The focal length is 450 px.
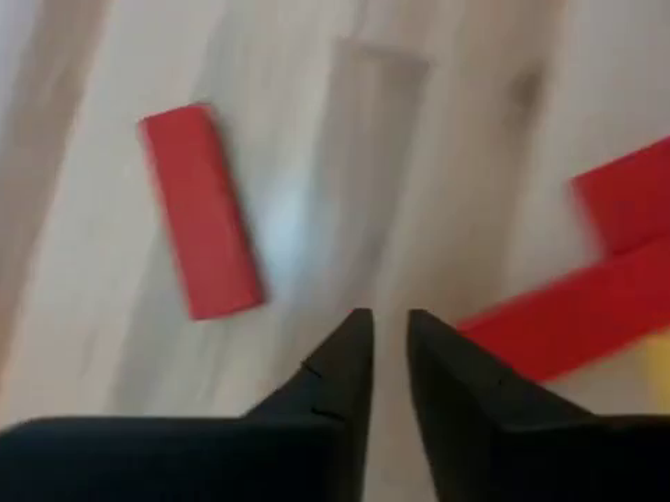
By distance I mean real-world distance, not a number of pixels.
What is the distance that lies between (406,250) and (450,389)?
9.5 centimetres

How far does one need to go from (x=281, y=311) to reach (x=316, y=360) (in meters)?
0.092

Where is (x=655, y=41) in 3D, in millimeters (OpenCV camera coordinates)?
(120, -79, 164)

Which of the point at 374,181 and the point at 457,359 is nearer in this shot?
the point at 457,359

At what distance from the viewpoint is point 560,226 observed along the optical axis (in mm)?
163

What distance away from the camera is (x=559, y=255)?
0.162 m

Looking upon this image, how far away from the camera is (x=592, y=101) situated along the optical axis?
165 millimetres

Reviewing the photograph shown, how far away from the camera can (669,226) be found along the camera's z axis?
14.7cm

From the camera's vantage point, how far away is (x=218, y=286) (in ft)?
0.509

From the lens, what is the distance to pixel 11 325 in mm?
174

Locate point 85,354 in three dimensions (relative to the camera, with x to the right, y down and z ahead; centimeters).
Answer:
(-9.3, 3.9, 17.1)

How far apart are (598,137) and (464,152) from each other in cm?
5.0

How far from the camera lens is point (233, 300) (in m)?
0.155

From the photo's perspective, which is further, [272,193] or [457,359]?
[272,193]

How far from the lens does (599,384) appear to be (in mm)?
159

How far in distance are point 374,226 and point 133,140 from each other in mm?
98

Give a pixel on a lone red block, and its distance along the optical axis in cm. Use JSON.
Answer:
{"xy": [201, 209], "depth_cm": 15.6}
